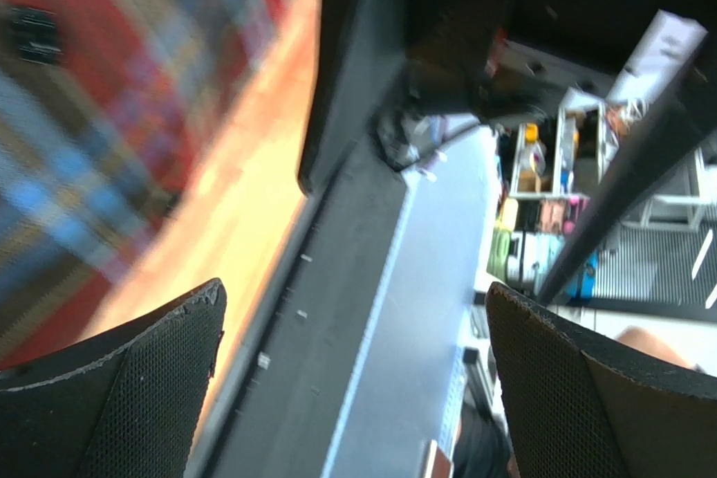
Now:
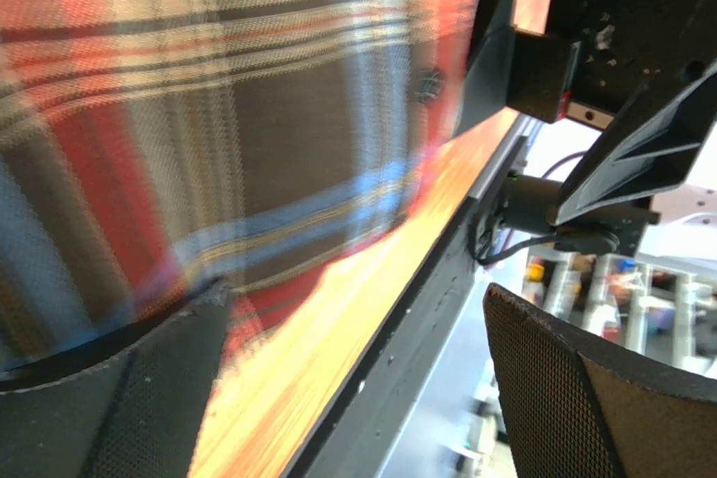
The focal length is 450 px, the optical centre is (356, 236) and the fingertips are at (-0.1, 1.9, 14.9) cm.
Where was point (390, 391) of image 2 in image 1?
[319, 342]
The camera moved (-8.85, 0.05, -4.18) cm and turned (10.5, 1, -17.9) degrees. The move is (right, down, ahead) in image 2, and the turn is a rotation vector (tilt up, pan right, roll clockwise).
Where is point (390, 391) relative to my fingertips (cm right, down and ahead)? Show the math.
In image 1: (319, 342)
Lens distortion: small
Corrected for the turn = (319, 342) rotated by (-10.5, -1, 17.9) degrees = (263, 414)
Shift in x = 263 - 390 = -127 px
Pixels from centre = 263 - 356 = -93 px
Depth = (focal length * move right - pixels from centre * move ahead) / shift = (450 * (-8.85) - (-93) * (-4.18)) / (-127) = (-3982.5 - 388.74) / (-127) = -4371.24 / (-127) = 34.4 cm
Right of the camera = (x - centre x) * depth / focal length = (390 - 356) * 34.4 / 450 = 2.6 cm
Down from the camera = (y - centre y) * depth / focal length = (391 - 236) * 34.4 / 450 = 11.8 cm
From the fingertips = (right, down, depth) - fingertips = (2.6, 11.8, 34.4) - (-0.1, 1.9, 14.9) = (2.7, 9.9, 19.5) cm
Between the fingers? no
